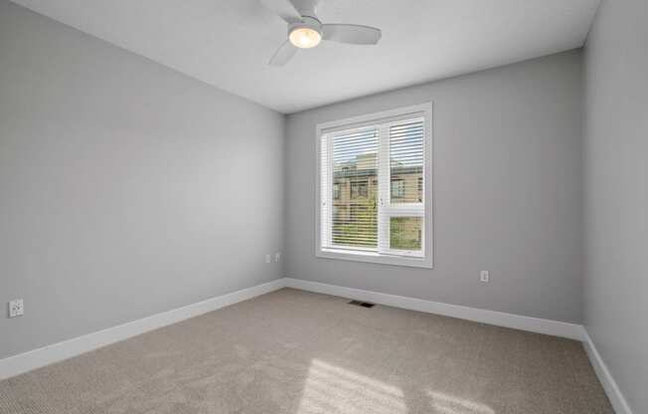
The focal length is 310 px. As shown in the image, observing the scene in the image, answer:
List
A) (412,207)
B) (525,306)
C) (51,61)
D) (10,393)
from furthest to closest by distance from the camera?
(412,207)
(525,306)
(51,61)
(10,393)

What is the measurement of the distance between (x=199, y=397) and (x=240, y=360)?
489 millimetres

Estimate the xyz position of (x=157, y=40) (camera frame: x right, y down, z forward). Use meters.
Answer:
(-1.44, -1.44, 2.67)

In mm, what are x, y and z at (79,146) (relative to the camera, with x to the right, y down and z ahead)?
(-2002, -491, 2527)

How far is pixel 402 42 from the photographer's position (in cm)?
268

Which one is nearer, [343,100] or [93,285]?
[93,285]

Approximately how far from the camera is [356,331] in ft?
9.70

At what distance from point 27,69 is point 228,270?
2.58 meters

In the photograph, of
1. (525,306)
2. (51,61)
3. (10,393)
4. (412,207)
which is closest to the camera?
(10,393)

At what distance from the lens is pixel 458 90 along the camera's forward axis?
3.34 m

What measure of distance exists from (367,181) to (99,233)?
2955mm

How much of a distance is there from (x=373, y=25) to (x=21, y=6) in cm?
258

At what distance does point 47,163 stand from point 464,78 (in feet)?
12.7

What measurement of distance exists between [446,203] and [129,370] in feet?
10.6

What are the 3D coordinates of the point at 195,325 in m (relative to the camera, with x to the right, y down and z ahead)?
(-1.30, 1.20, 3.12)

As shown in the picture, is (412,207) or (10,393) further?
(412,207)

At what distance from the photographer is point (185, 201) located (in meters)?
3.36

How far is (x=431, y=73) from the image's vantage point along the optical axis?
10.8 feet

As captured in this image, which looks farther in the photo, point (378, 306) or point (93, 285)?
point (378, 306)

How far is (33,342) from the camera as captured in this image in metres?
2.27

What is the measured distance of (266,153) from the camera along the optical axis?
442 centimetres

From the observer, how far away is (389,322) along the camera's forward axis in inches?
125

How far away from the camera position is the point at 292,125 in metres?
4.70
